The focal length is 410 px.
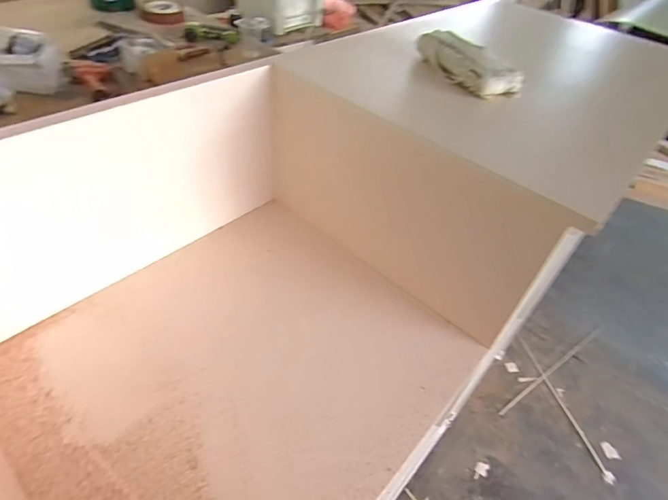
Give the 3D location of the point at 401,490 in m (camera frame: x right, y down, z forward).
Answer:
(0.212, 0.761, 1.309)

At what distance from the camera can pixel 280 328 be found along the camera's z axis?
0.65 metres

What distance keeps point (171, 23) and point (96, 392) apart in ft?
5.30

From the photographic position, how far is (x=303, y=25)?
2.11m

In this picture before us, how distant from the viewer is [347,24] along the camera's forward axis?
226.4 cm

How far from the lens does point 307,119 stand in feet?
2.38

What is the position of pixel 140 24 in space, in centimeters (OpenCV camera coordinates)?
(-78.1, -91.0, 167.4)

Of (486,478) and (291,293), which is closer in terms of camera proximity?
(291,293)

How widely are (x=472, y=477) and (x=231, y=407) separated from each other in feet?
3.88

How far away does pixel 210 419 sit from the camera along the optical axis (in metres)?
0.53

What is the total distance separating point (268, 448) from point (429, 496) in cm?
107.0

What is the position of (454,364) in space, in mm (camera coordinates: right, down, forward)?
(178, 170, 616)

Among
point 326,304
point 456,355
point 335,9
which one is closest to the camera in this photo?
point 456,355

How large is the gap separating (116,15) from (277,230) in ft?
5.13

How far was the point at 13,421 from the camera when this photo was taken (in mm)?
501

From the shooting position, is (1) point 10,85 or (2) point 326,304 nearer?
(2) point 326,304

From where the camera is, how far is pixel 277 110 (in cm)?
72.8

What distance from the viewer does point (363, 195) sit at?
28.98 inches

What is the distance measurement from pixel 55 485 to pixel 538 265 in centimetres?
61.8

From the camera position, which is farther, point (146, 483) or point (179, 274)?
point (179, 274)

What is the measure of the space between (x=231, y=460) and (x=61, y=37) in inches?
77.45

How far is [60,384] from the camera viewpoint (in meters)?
0.54

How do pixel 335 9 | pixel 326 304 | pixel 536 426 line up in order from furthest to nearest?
pixel 335 9, pixel 536 426, pixel 326 304
